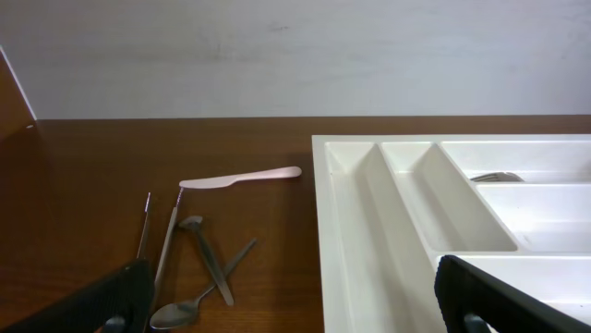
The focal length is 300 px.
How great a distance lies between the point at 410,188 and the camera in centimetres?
41.8

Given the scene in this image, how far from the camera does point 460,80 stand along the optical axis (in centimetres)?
59.0

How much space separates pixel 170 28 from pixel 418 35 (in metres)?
0.459

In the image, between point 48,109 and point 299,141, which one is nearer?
point 299,141

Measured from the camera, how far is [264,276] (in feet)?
0.971

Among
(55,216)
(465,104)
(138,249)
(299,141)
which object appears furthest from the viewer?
(465,104)

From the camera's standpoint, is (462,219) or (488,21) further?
(488,21)

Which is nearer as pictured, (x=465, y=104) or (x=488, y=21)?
(x=488, y=21)

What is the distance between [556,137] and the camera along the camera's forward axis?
0.431 m

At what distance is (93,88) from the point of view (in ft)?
2.002

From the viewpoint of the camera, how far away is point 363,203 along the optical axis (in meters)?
0.390

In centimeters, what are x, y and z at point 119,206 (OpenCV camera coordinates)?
(-23.3, 5.1, 39.0)

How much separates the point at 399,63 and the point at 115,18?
1.758 ft

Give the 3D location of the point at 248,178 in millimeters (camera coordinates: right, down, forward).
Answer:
(-69, 17, 432)

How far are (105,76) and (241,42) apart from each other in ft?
0.945

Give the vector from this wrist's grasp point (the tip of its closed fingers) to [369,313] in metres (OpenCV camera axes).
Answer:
(0.065, 0.094, 0.167)

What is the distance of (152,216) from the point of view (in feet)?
1.217

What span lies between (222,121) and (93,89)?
0.273 metres

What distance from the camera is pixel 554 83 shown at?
592 mm

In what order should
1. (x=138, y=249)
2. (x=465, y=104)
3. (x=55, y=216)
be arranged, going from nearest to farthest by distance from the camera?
(x=138, y=249) < (x=55, y=216) < (x=465, y=104)

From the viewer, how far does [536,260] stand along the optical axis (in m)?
0.250

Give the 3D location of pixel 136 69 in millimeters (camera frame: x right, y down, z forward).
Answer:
(-319, -193, 590)

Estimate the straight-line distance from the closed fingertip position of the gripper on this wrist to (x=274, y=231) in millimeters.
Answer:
257

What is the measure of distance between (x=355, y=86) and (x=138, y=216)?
0.448 m

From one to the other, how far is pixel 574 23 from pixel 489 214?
492 millimetres

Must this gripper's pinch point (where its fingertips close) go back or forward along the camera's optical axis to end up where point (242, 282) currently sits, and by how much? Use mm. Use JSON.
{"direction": "forward", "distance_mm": 195}

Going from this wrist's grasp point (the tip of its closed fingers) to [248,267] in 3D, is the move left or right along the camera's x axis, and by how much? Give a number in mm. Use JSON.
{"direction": "left", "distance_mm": 48}
